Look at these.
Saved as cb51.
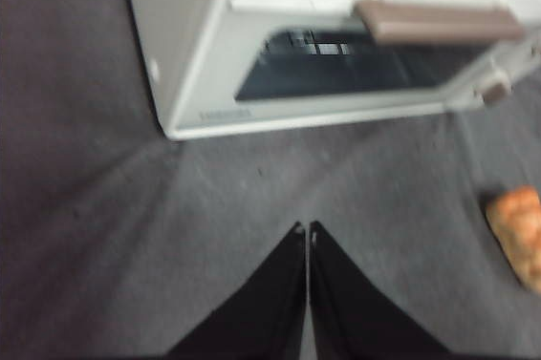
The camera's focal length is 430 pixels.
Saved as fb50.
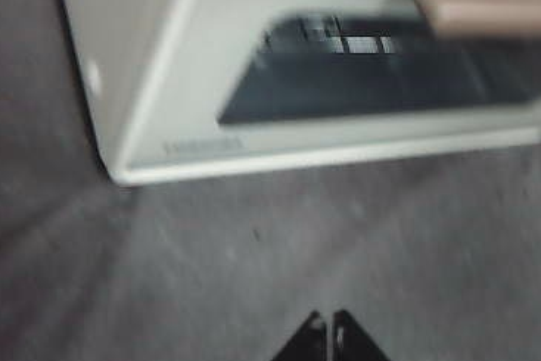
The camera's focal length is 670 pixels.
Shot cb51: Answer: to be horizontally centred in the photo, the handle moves left.
